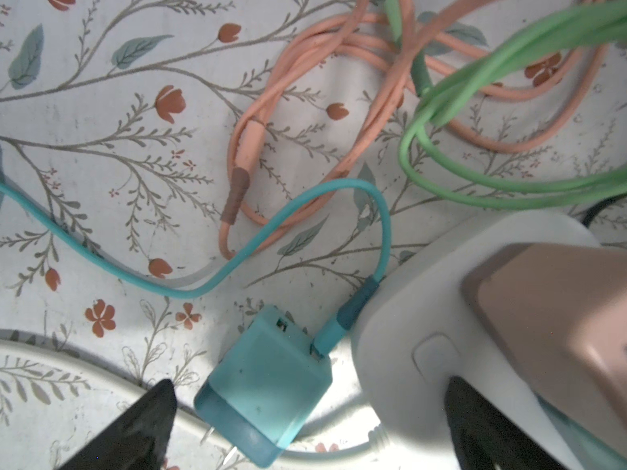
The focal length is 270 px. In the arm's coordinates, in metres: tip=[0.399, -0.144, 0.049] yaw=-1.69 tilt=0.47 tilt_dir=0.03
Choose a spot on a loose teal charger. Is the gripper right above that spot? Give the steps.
Loose teal charger: at (265, 382)
Spot straight below the gripper: (309, 376)
Gap right in the image ≈ -0.017 m
Gap up in the image ≈ -0.002 m
Image right, in the arm's axes = (cos(yaw), sin(yaw)) = (cos(-1.69), sin(-1.69)) = (-0.119, -0.993)
Image up, in the arm's axes = (-sin(yaw), cos(yaw)) = (0.993, -0.119)
Move = gap right × image right + gap up × image up = -0.017 × (-0.119, -0.993) + (-0.002) × (0.993, -0.119) = (0.000, 0.017) m
Goal = tip + move = (0.399, -0.144) + (0.000, 0.017) = (0.399, -0.127) m
Length of the move = √(0.000² + 0.017²) = 0.017 m
Lined up (within 0.02 m)? 0.017 < 0.02, so yes
